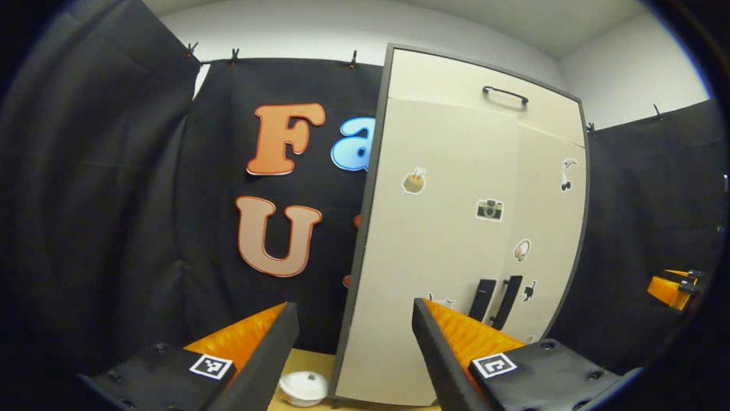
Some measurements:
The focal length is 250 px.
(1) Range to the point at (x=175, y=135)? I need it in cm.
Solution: 70.1 cm, roughly.
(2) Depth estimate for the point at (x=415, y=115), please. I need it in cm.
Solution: Estimated at 42.9 cm.
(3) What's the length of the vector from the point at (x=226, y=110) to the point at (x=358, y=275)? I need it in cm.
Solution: Roughly 86.5 cm in a straight line.
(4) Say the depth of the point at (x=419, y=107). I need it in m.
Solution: The camera is 0.429 m from the point at (x=419, y=107).
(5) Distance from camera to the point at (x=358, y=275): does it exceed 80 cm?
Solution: nope
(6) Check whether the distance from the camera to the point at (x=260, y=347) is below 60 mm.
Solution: nope
